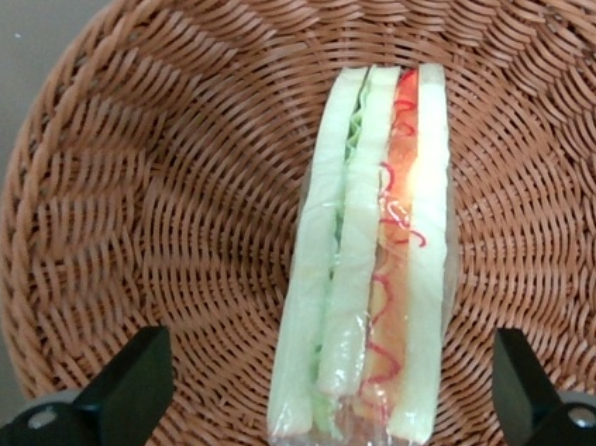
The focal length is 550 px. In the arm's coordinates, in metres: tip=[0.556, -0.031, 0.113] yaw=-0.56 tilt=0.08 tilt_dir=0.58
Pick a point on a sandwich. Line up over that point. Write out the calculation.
Sandwich: at (371, 266)
Going straight down, the gripper lands at: (336, 335)
Gap right in the picture ≈ 0.011 m
Gap up in the picture ≈ 0.019 m
Picture right, in the arm's axes = (cos(yaw), sin(yaw)) = (cos(-0.56), sin(-0.56)) = (0.847, -0.531)
Picture up, in the arm's axes = (-sin(yaw), cos(yaw)) = (0.531, 0.847)
Move = gap right * picture right + gap up * picture up = 0.011 * (0.847, -0.531) + 0.019 * (0.531, 0.847) = (0.019, 0.010) m
Target = tip + move = (0.556, -0.031) + (0.019, 0.010) = (0.575, -0.021) m
Length of the move = sqrt(0.019^2 + 0.010^2) = 0.021 m
Lined up before the move (within 0.02 m)? 0.021 >= 0.02, so no
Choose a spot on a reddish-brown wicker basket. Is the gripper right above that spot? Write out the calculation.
Reddish-brown wicker basket: at (134, 139)
Going straight down, the gripper lands at: (336, 335)
Gap right in the picture ≈ -0.093 m
Gap up in the picture ≈ 0.055 m
Picture right, in the arm's axes = (cos(yaw), sin(yaw)) = (cos(-0.56), sin(-0.56)) = (0.847, -0.531)
Picture up, in the arm's axes = (-sin(yaw), cos(yaw)) = (0.531, 0.847)
Move = gap right * picture right + gap up * picture up = -0.093 * (0.847, -0.531) + 0.055 * (0.531, 0.847) = (-0.050, 0.096) m
Target = tip + move = (0.556, -0.031) + (-0.050, 0.096) = (0.506, 0.065) m
Length of the move = sqrt((-0.050)^2 + 0.096^2) = 0.108 m
Lined up (within 0.02 m)? 0.108 >= 0.02, so no
